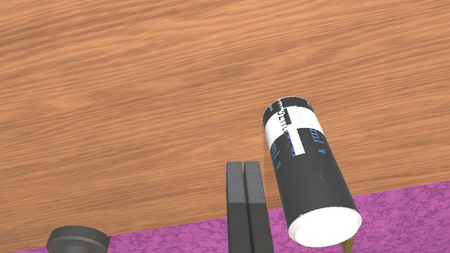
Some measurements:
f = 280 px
Which is nearer the gripper, the can or the spot at (350, 8)? Go with the can.
How far is the spot at (339, 6) from the end effector fingertips? That's about 0.187 metres.
The spot at (187, 87) is how far from the camera? Roughly 0.275 metres.
What's the lateral misalignment of the spot at (187, 87) relative to the jaws? Best guess: 0.037 metres left.
